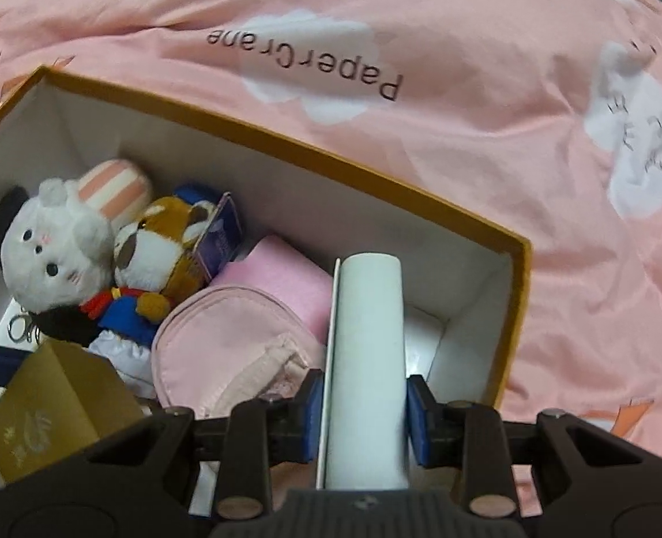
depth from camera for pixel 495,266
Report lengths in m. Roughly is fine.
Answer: Looks like 0.20 m.
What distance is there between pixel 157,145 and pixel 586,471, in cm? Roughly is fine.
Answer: Around 24 cm.
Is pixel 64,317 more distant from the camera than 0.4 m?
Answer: No.
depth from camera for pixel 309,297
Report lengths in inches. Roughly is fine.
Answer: It's 9 in away.
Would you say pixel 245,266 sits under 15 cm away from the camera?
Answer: No.
